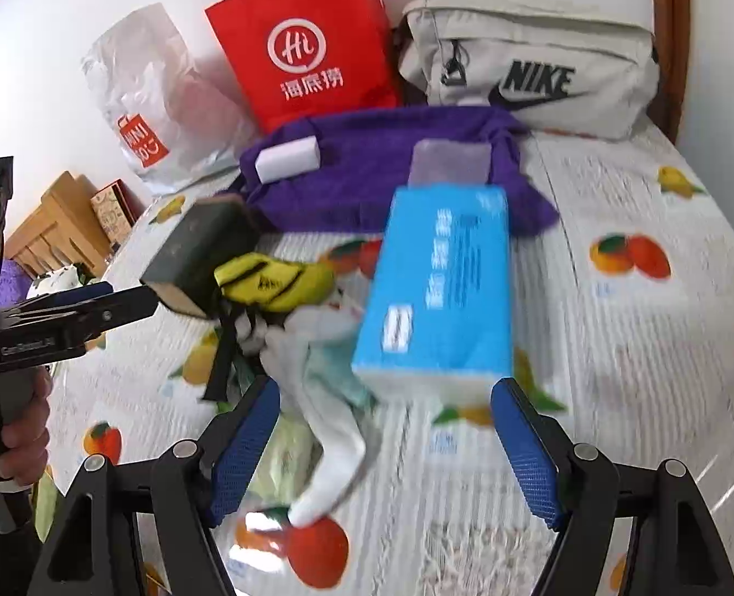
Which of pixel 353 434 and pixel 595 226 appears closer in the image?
pixel 353 434

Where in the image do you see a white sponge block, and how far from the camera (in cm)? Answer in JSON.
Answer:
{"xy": [287, 160], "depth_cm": 40.3}

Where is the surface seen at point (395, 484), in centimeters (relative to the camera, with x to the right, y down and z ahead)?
(1.6, 11.5, 18.8)

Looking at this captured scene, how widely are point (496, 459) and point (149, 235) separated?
0.57m

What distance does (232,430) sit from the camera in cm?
8.1

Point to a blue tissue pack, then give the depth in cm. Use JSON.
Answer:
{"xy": [440, 292], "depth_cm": 19.2}

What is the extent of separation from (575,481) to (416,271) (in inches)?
6.24

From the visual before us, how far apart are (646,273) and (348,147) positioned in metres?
0.39

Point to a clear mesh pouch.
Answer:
[451,162]

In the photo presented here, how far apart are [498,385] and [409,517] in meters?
0.12

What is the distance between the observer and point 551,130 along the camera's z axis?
0.36 meters

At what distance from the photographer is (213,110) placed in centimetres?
43.9

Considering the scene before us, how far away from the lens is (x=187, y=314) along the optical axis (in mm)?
328

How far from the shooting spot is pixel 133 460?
240 millimetres

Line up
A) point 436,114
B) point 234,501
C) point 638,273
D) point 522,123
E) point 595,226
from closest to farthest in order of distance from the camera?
point 234,501 < point 638,273 < point 595,226 < point 522,123 < point 436,114

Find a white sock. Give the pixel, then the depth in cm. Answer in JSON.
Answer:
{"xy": [334, 427], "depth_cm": 20.3}

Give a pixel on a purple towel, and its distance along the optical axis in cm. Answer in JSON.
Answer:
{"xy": [379, 171], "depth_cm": 38.0}

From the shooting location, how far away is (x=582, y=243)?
25.2 centimetres

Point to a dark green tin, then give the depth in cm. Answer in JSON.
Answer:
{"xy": [196, 254], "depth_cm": 28.9}

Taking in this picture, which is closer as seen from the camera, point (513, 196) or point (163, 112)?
point (513, 196)

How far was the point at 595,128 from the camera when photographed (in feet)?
1.07

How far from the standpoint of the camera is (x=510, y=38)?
293 millimetres

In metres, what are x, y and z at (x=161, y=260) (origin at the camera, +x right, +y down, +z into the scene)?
(-0.207, -0.036, 0.296)
